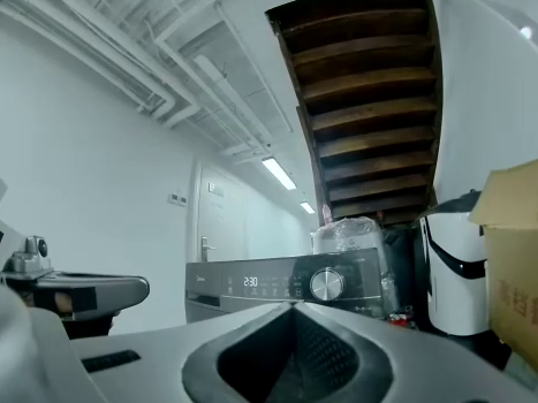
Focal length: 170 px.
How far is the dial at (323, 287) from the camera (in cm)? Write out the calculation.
Actual size ≈ 6.1 cm
Opposite edges: (315, 296), (338, 273)
Size in the image = √((338 − 315)² + (296 − 273)²) = 33 px
Depth = focal length × actual size ÷ size in the image = 170 × 6.1 ÷ 33 = 31.4 cm
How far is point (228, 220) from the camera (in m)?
2.273
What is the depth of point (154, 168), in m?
1.327
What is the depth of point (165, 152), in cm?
143.8
